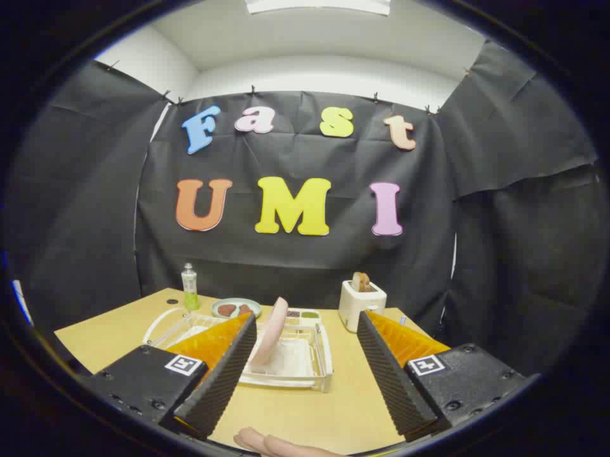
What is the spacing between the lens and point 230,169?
95.0 centimetres

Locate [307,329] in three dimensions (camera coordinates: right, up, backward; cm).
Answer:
(0.5, -34.6, -54.1)

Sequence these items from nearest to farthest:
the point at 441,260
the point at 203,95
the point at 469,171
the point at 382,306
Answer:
the point at 382,306 → the point at 469,171 → the point at 441,260 → the point at 203,95

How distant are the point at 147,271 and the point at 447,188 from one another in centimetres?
176.6

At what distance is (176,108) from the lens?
0.940 meters

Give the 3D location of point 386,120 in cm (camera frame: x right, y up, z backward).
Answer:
(47.7, 73.9, -98.0)

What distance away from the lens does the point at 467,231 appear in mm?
783

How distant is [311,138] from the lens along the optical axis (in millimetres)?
983

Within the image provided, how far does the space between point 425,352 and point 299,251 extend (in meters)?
0.873

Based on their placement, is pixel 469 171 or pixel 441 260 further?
pixel 441 260

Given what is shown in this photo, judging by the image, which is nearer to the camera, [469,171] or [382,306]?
[382,306]

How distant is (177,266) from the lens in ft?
2.957

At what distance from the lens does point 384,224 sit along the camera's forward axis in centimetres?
94.1

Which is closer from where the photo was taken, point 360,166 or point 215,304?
point 215,304

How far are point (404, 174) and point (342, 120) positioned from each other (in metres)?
0.493

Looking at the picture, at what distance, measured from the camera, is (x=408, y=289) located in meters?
0.905

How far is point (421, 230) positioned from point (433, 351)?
1.020 m

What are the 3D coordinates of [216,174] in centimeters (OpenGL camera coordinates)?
(-45.0, 32.0, -94.5)

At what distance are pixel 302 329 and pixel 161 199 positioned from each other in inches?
39.79

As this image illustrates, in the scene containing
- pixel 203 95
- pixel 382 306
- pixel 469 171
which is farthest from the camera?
pixel 203 95

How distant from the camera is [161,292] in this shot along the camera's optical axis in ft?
2.560

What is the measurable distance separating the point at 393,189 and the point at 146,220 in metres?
1.345

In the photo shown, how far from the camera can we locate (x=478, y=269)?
66.9 cm
